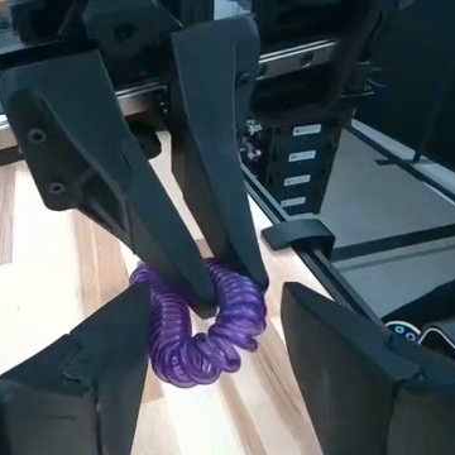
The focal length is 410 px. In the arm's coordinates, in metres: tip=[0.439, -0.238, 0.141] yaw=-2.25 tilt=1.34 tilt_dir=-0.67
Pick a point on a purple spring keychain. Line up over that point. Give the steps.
Purple spring keychain: pixel (197, 341)
Where the gripper would land: (220, 303)
Offset right in the image ≈ -0.006 m
Offset up in the image ≈ -0.016 m
Image right, in the arm's axes = (cos(yaw), sin(yaw)) = (cos(-2.25), sin(-2.25)) = (-0.628, -0.778)
Image up, in the arm's axes = (-sin(yaw), cos(yaw)) = (0.778, -0.628)
Move = offset right × image right + offset up × image up = -0.006 × (-0.628, -0.778) + (-0.016) × (0.778, -0.628) = (-0.009, 0.015) m
New position = tip + move = (0.439, -0.238) + (-0.009, 0.015) = (0.430, -0.223) m
Length of the move = √((-0.009)² + 0.015²) = 0.017 m
Lined up to begin with (within 0.02 m)? 0.017 < 0.02, so yes
